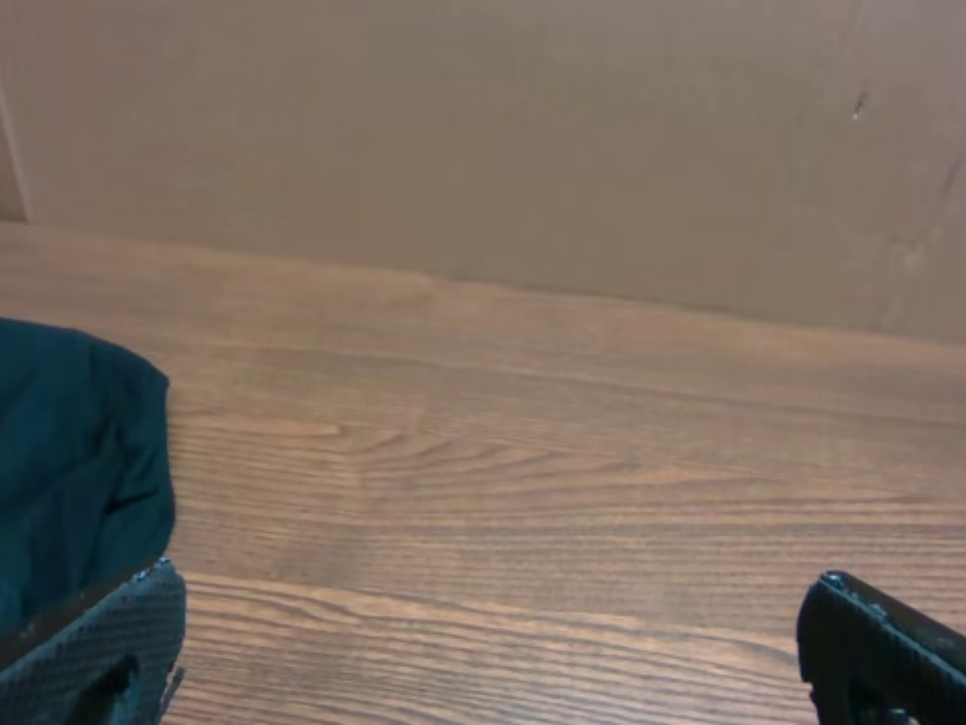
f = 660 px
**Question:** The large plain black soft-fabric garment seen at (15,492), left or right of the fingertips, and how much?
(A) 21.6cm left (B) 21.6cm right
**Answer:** (A) 21.6cm left

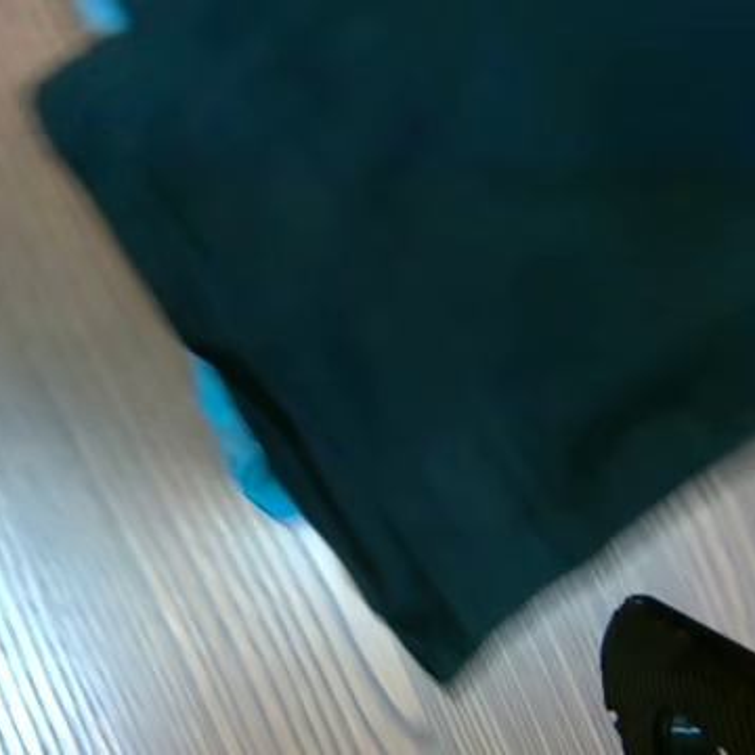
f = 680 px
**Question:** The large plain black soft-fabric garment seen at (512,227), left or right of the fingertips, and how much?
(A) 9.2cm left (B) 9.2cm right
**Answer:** (B) 9.2cm right

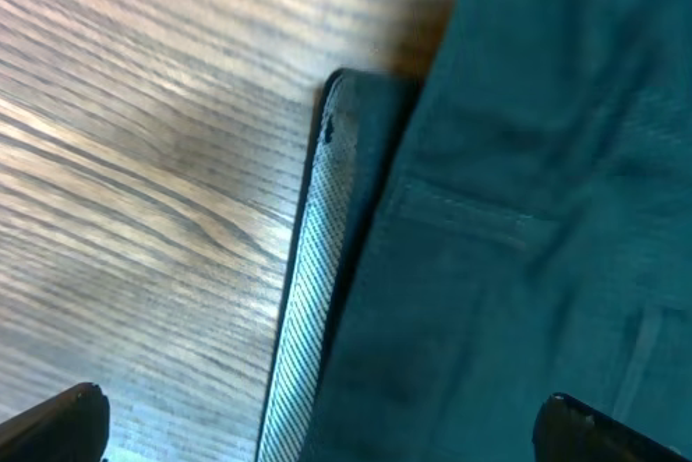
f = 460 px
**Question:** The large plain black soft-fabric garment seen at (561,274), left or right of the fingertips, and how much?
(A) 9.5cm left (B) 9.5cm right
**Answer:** (B) 9.5cm right

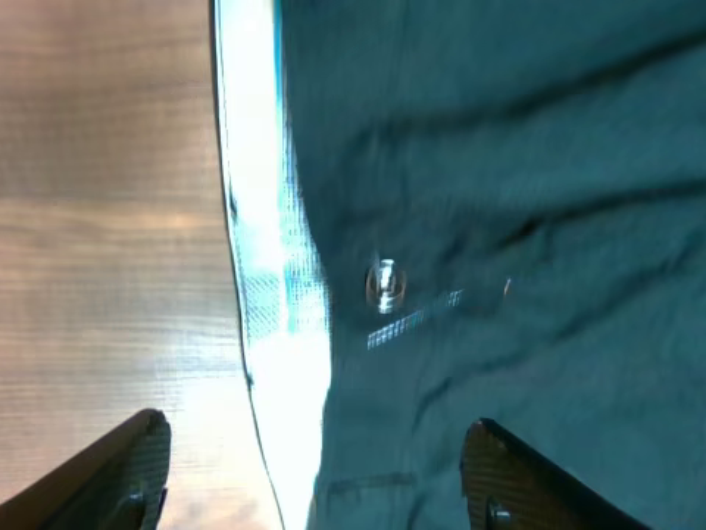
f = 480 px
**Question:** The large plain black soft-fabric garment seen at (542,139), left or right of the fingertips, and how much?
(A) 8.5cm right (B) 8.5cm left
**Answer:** (A) 8.5cm right

